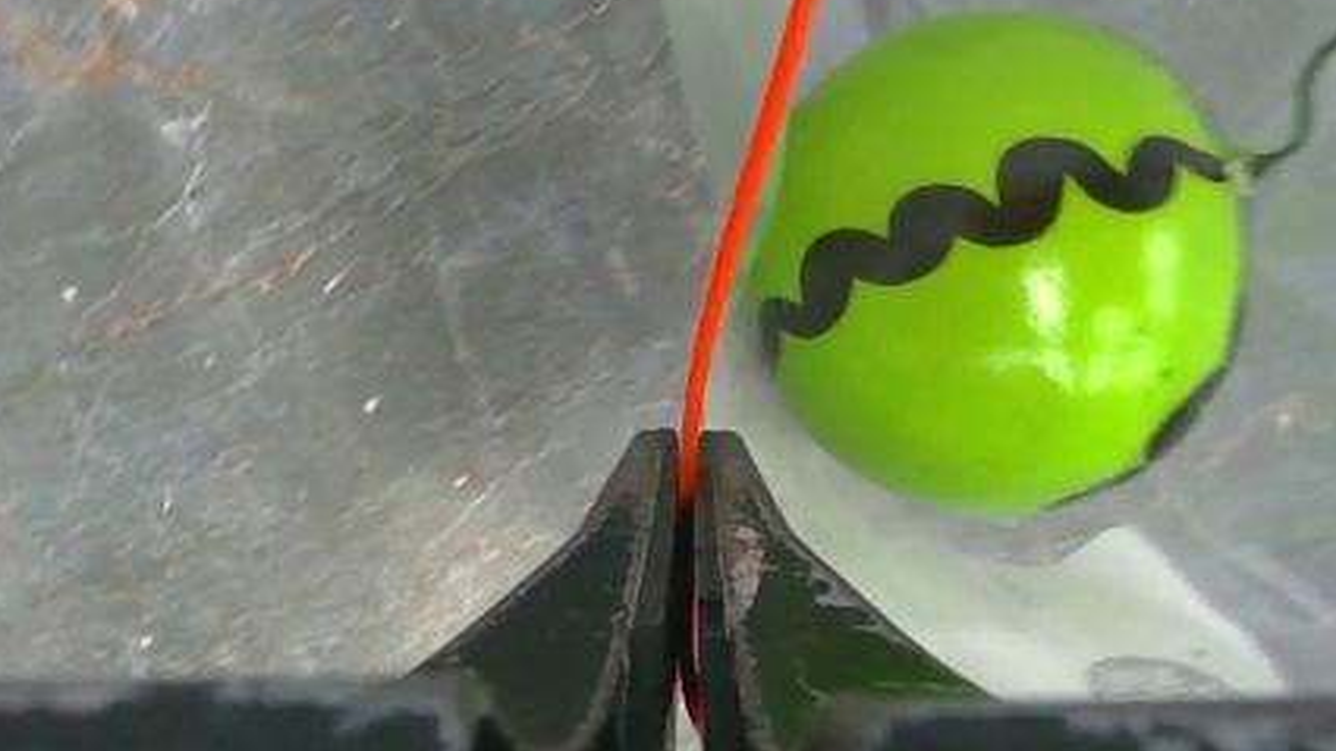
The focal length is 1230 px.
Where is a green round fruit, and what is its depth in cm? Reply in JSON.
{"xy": [994, 278], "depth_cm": 16.9}
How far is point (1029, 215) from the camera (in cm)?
16.9
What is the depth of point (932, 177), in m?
0.175
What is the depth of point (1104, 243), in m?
0.168
